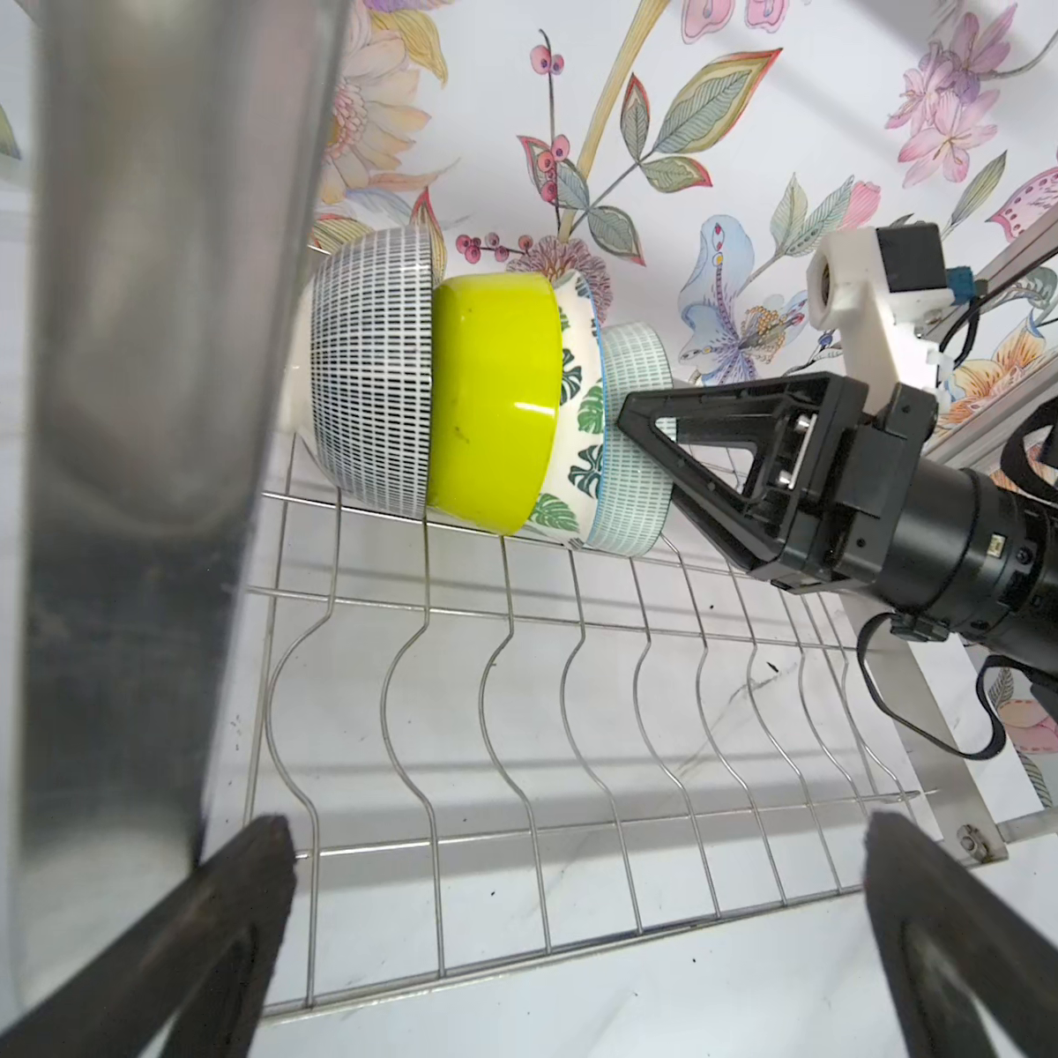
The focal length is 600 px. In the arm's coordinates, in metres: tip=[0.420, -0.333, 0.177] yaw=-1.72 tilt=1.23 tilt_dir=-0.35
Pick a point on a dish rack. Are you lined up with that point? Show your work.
Dish rack: at (155, 367)
Spot straight below the gripper: (336, 971)
Error right in the picture ≈ -0.068 m
Error up in the picture ≈ 0.022 m
Picture right, in the arm's axes = (cos(yaw), sin(yaw)) = (cos(-1.72), sin(-1.72)) = (-0.149, -0.989)
Picture up, in the arm's axes = (-sin(yaw), cos(yaw)) = (0.989, -0.149)
Move = error right × picture right + error up × picture up = -0.068 × (-0.149, -0.989) + 0.022 × (0.989, -0.149) = (0.032, 0.064) m
Target = tip + move = (0.420, -0.333) + (0.032, 0.064) = (0.452, -0.269) m
Distance to move = √(0.032² + 0.064²) = 0.072 m
Lined up (within 0.02 m)? 0.072 ≥ 0.02, so no
